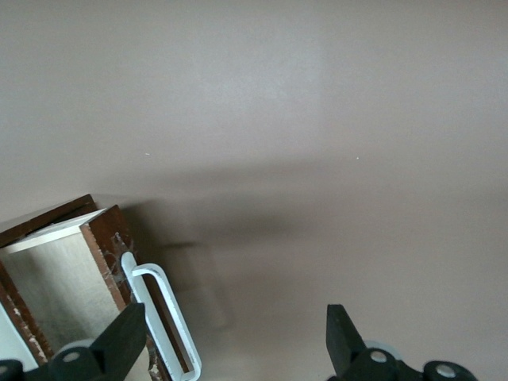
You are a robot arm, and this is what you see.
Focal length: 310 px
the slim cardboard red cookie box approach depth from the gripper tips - Can't see any slim cardboard red cookie box.
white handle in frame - Yes.
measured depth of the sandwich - Not in frame.
